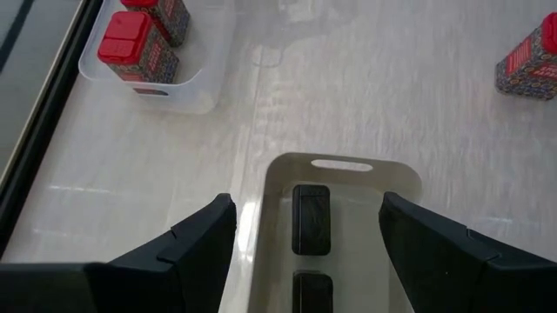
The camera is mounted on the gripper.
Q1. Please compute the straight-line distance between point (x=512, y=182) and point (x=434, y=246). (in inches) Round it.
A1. Around 13 in, point to point.

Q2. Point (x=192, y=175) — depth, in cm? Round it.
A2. Maybe 34 cm.

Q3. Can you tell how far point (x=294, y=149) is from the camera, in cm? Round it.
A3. That's 34 cm.

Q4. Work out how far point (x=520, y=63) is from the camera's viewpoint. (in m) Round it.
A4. It's roughly 0.31 m from the lens.

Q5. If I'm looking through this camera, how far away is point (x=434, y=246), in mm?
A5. Point (x=434, y=246) sits about 72 mm away.

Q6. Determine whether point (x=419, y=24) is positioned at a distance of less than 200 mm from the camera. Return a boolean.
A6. false

